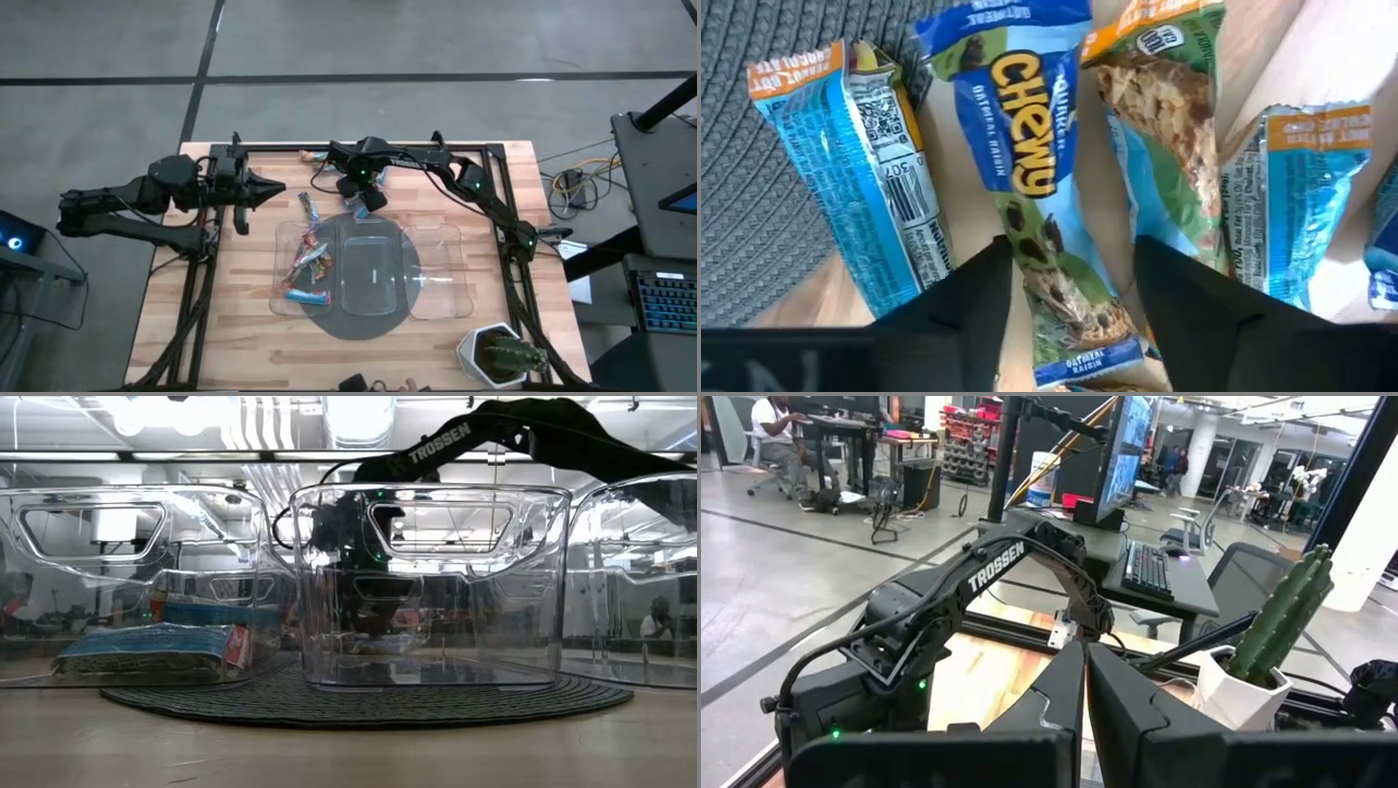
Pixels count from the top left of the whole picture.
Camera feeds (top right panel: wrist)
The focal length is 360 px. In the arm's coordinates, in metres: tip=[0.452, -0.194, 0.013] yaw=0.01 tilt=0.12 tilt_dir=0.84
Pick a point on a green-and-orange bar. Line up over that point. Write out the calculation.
Green-and-orange bar: pixel (1164, 120)
Spot straight below the gripper: (1081, 252)
Gap right in the image ≈ 0.015 m
Gap up in the image ≈ 0.041 m
Image right, in the arm's axes = (cos(yaw), sin(yaw)) = (cos(0.01), sin(0.01)) = (1.000, 0.010)
Image up, in the arm's axes = (-sin(yaw), cos(yaw)) = (-0.010, 1.000)
Move = gap right * image right + gap up * image up = 0.015 * (1.000, 0.010) + 0.041 * (-0.010, 1.000) = (0.015, 0.041) m
Target = tip + move = (0.452, -0.194) + (0.015, 0.041) = (0.467, -0.153) m
Distance to move = sqrt(0.015^2 + 0.041^2) = 0.044 m
Lined up before moving (within 0.02 m)? 0.044 >= 0.02, so no
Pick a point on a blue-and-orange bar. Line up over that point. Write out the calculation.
Blue-and-orange bar: pixel (864, 163)
Spot straight below the gripper: (1081, 252)
Gap right in the image ≈ -0.059 m
Gap up in the image ≈ 0.030 m
Image right, in the arm's axes = (cos(yaw), sin(yaw)) = (cos(0.01), sin(0.01)) = (1.000, 0.010)
Image up, in the arm's axes = (-sin(yaw), cos(yaw)) = (-0.010, 1.000)
Move = gap right * image right + gap up * image up = -0.059 * (1.000, 0.010) + 0.030 * (-0.010, 1.000) = (-0.059, 0.029) m
Target = tip + move = (0.452, -0.194) + (-0.059, 0.029) = (0.393, -0.165) m
Distance to move = sqrt((-0.059)^2 + 0.029^2) = 0.066 m
Lined up before moving (within 0.02 m)? 0.066 >= 0.02, so no
